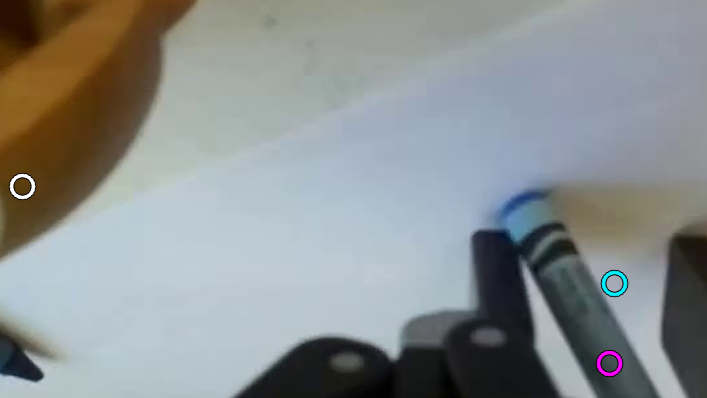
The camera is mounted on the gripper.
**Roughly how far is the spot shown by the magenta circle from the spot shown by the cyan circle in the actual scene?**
3 centimeters.

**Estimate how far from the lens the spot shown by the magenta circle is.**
15 centimeters.

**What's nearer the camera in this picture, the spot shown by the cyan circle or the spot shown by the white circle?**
The spot shown by the white circle.

